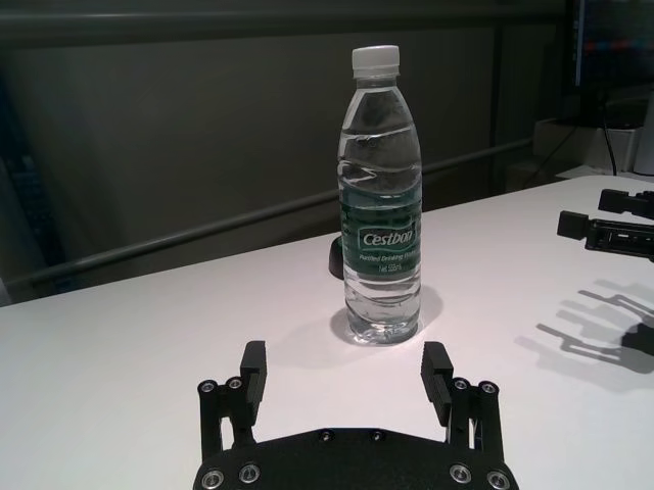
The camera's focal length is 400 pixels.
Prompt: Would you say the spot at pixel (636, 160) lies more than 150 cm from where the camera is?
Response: no

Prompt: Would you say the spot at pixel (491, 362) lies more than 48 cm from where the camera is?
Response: no

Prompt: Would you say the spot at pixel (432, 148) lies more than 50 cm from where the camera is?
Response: yes

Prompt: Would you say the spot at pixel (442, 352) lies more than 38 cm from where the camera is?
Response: no

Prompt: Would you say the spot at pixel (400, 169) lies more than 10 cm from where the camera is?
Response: yes

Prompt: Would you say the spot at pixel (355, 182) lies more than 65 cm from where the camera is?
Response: no

